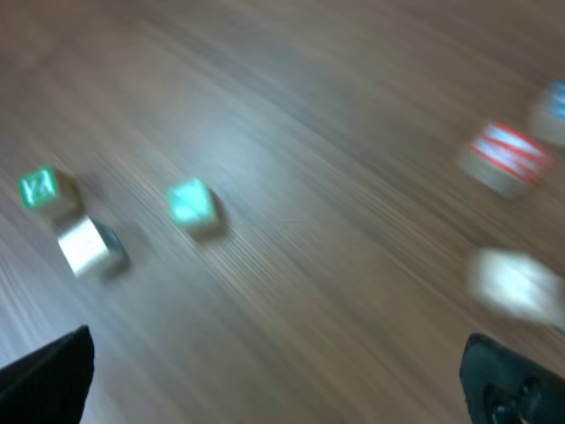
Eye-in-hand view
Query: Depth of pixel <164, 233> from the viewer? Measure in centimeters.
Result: 31.0
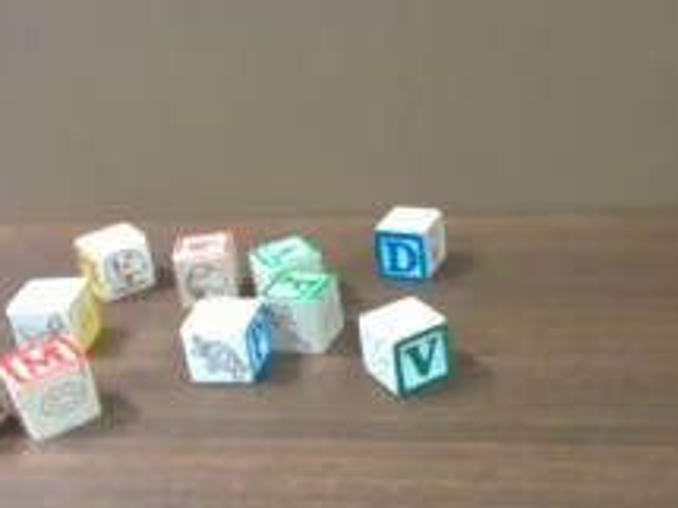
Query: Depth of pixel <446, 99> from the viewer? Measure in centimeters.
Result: 60.6
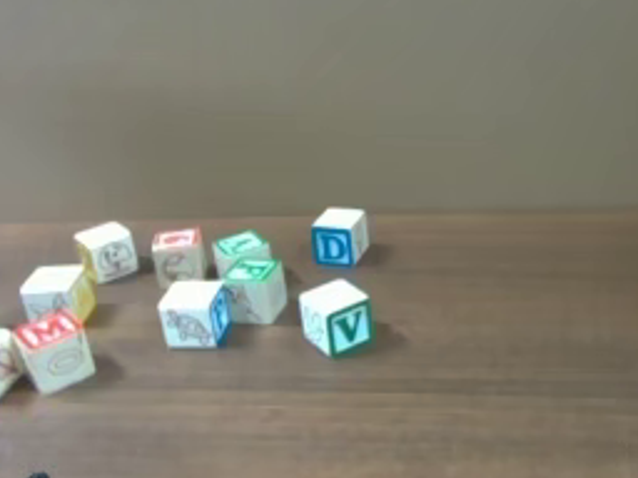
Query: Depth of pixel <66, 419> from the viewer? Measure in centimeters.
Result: 44.5
